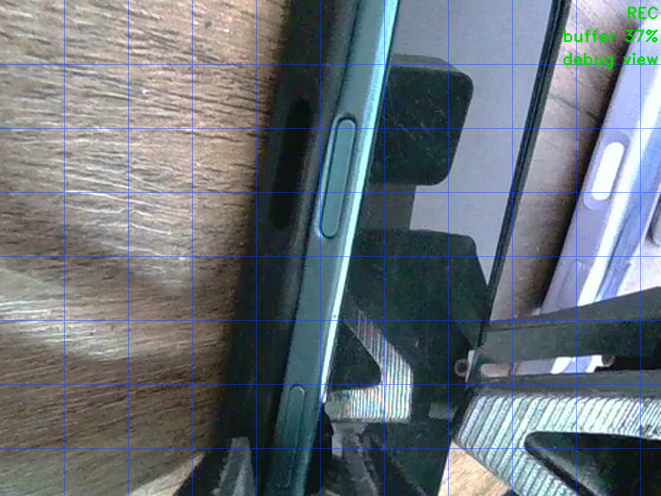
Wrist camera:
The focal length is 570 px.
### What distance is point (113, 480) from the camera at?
about 86 millimetres

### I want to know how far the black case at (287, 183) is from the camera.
about 86 millimetres

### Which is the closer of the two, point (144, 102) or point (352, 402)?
point (144, 102)

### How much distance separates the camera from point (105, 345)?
about 77 millimetres

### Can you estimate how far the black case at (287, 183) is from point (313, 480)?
about 49 millimetres

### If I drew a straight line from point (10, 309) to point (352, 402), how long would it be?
about 63 millimetres

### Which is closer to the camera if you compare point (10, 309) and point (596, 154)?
point (10, 309)

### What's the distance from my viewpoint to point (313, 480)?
about 93 millimetres

